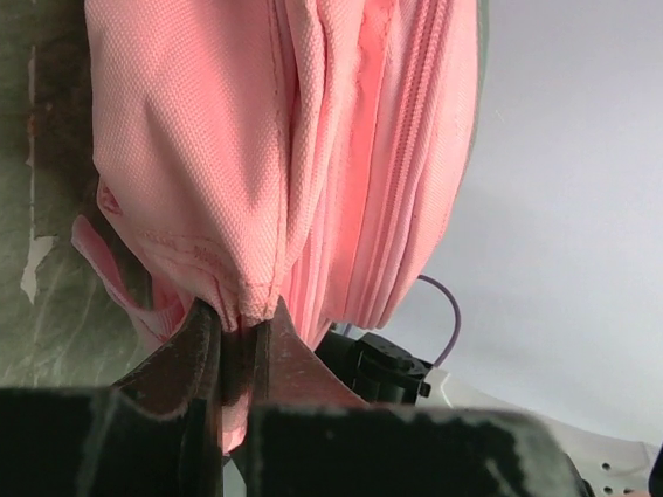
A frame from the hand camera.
the camera and pixel [351, 192] less than 30 centimetres apart?

yep

Estimate how far from the lens pixel [463, 295] is.

I'd estimate 78.1 centimetres.

Tell which is farther away: pixel [59, 144] or pixel [137, 57].

It's pixel [59, 144].

Which sits in front relative to the camera, pixel [541, 292] or pixel [289, 298]?

The nearer one is pixel [289, 298].

What distance separates pixel [185, 276] from the camera?

Estimated at 11.7 centimetres.

